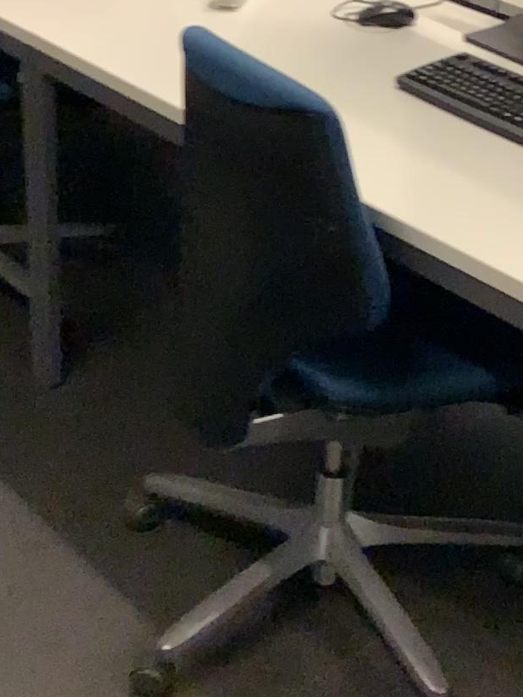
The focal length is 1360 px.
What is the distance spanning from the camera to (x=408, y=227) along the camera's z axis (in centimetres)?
174

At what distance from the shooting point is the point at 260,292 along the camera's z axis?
1.75m

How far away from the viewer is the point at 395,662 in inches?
78.5

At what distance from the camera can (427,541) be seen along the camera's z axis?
2197 millimetres

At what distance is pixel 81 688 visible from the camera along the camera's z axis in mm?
2030

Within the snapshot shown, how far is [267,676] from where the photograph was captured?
207cm

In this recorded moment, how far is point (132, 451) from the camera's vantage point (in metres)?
2.54

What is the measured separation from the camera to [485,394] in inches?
77.5

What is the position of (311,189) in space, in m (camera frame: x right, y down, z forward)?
(0.06, -0.19, 1.63)

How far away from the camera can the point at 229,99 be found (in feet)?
5.37
